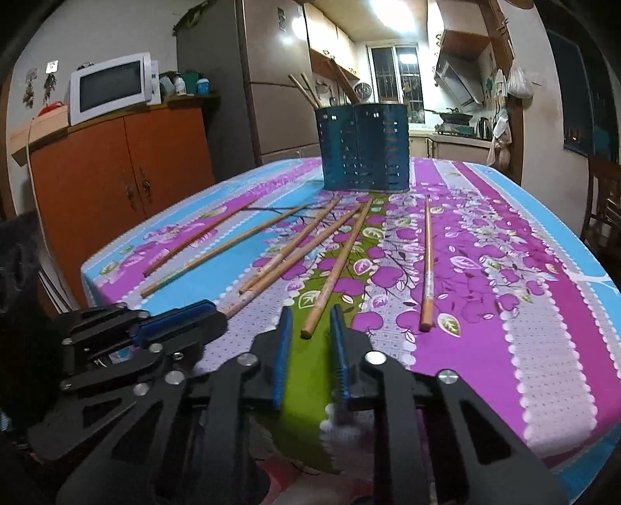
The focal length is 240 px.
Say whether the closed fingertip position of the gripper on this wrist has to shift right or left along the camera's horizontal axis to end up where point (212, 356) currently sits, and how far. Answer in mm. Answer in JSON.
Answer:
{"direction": "left", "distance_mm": 59}

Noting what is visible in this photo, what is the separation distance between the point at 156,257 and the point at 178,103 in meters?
0.93

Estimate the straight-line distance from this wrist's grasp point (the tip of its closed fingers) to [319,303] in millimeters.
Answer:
23

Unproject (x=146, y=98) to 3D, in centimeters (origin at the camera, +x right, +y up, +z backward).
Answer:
(-63.6, 60.7, -59.1)

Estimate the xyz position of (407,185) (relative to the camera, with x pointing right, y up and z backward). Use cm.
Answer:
(15.3, 11.5, -34.7)

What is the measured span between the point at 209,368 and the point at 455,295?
16.1 centimetres

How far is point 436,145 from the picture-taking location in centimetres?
140.5

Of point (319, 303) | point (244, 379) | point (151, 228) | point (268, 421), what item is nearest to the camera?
point (244, 379)

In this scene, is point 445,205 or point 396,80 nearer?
point 445,205

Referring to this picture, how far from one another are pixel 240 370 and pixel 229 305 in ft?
0.32

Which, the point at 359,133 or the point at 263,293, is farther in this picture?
the point at 359,133

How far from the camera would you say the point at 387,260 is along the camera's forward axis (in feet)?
0.62

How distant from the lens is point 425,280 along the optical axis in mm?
153

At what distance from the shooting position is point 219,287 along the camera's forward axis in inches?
7.21

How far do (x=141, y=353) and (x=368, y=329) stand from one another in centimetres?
12.5

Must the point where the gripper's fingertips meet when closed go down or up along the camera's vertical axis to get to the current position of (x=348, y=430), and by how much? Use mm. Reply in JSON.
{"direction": "down", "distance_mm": 37}

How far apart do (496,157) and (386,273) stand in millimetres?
1595

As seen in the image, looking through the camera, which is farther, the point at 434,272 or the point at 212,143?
the point at 212,143

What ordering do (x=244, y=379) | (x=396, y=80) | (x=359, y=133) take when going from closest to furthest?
(x=244, y=379), (x=359, y=133), (x=396, y=80)

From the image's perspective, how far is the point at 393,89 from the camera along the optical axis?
2.78 meters

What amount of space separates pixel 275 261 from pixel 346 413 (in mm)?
137

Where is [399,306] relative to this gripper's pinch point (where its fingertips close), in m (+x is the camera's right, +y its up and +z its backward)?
(0.054, 0.006, -0.012)

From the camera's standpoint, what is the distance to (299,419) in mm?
88

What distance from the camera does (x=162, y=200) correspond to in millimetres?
832

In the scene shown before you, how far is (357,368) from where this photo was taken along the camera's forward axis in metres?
0.08

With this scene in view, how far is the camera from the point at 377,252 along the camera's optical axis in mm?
200

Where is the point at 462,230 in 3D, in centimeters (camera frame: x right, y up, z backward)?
(16.0, 2.8, -21.6)
